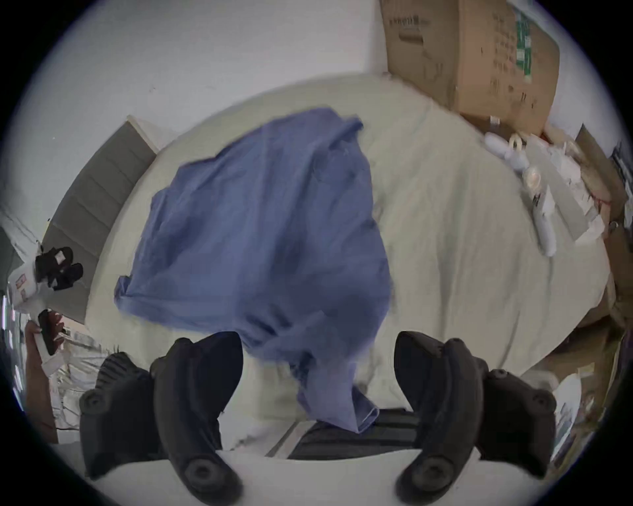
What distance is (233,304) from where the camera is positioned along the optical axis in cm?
22.4

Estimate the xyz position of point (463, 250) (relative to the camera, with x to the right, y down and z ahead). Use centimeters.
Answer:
(19.1, -0.3, 19.4)

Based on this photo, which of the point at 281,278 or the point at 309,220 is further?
the point at 309,220

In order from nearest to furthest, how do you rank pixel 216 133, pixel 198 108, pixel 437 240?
pixel 437 240
pixel 216 133
pixel 198 108

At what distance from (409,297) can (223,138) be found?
670mm

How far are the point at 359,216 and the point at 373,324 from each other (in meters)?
0.135

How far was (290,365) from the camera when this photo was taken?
18.5 cm

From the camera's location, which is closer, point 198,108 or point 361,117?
point 361,117

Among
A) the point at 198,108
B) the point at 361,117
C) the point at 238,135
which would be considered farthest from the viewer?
the point at 198,108

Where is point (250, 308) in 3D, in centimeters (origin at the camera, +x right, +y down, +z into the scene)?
(-8.1, 6.7, 21.5)

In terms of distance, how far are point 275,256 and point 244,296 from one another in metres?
0.067

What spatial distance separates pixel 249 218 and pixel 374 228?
0.606 feet

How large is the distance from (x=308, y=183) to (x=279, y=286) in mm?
165

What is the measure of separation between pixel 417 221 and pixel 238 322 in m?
0.268

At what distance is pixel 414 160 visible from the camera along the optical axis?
0.274 meters

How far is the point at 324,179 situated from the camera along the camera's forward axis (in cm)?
28.2

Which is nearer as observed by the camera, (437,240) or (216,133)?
(437,240)

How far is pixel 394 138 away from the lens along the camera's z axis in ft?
1.017

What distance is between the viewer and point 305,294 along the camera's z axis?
0.695 feet

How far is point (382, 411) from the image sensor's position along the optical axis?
14.4 cm

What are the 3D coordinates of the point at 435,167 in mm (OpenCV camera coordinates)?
(204, -148, 259)

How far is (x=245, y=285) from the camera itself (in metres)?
0.231

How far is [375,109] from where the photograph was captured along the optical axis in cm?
38.0
